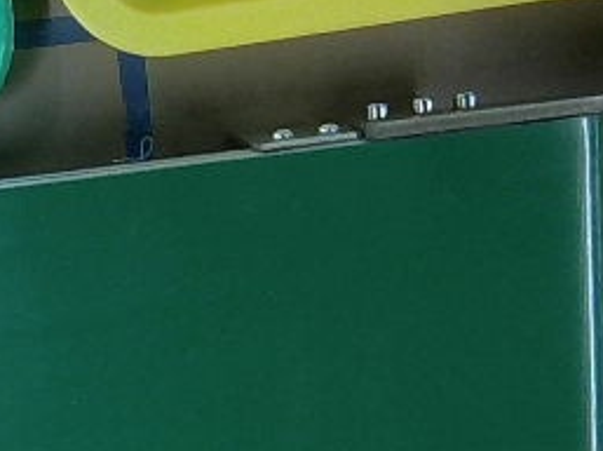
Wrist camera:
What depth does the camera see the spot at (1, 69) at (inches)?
Around 14.7 in.
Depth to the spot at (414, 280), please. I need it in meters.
The depth is 0.363 m.
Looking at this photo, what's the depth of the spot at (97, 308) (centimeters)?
The camera is 34.8 cm from the spot at (97, 308).
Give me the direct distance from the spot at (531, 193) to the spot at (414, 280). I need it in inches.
Straight line: 1.8 in.
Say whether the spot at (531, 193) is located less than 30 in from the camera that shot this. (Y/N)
Y
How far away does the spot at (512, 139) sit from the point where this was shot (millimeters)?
361 mm.
